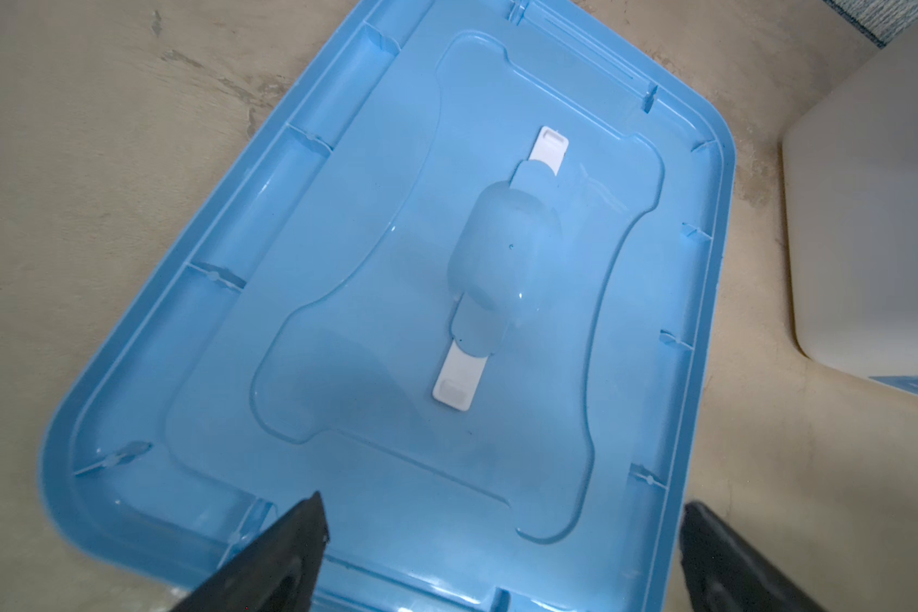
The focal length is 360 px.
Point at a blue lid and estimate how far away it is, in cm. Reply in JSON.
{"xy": [360, 250], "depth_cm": 17.3}
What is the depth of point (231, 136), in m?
0.173
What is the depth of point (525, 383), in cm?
18.2
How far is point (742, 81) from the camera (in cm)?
30.6
